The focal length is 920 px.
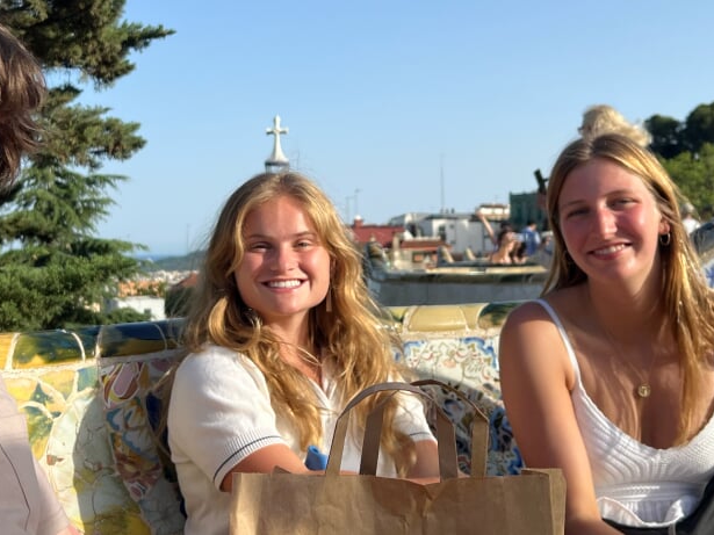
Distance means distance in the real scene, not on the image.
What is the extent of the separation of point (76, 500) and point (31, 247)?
9.11m

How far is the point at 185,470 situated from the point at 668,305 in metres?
1.39

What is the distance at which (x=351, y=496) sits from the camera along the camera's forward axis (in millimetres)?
1532

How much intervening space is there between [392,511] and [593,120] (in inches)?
120

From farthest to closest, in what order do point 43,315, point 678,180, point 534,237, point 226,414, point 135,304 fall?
point 678,180, point 534,237, point 135,304, point 43,315, point 226,414

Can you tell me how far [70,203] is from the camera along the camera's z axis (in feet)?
41.0

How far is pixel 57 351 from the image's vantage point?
2400 millimetres

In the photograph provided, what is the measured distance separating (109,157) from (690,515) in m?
8.86

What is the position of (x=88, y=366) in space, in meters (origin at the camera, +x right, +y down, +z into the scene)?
(-0.73, 0.27, 2.45)

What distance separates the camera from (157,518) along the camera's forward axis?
8.07 feet

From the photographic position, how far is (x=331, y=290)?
266cm

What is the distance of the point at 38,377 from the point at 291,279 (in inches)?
28.0

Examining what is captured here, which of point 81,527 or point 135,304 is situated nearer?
point 81,527

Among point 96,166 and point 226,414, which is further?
point 96,166

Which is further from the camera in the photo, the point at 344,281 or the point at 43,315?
the point at 43,315

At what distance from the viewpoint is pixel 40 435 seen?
2.31m

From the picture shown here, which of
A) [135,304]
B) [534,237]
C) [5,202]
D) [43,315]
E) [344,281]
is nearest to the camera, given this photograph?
[344,281]

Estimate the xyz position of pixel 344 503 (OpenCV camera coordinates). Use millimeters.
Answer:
(-22, 393, 1527)

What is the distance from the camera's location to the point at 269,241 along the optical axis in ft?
8.09

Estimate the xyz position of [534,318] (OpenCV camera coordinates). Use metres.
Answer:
(0.48, 0.14, 2.53)

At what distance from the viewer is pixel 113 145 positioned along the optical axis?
10.1 metres

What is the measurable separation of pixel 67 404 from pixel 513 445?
4.46ft

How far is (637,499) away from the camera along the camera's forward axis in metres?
2.43
